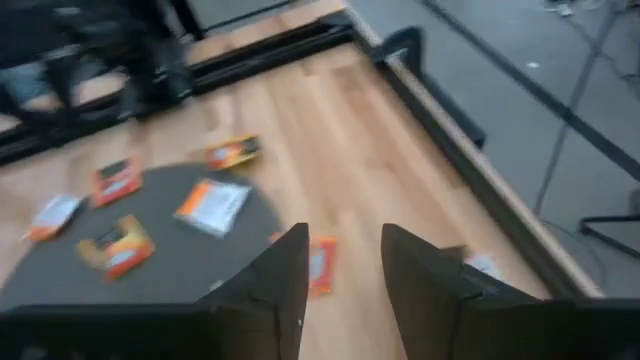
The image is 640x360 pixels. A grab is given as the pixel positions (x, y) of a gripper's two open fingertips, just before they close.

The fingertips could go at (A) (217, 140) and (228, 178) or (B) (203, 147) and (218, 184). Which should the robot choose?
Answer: A

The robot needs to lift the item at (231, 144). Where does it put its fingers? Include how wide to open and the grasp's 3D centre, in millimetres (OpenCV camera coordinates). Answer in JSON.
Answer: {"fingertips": [[219, 139], [246, 171]], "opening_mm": 87, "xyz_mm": [-122, -40, 472]}

